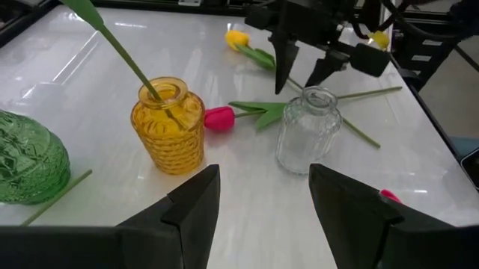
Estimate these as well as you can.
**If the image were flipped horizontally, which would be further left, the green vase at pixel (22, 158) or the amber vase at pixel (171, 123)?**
the amber vase

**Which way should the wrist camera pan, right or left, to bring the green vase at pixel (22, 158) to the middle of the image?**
left

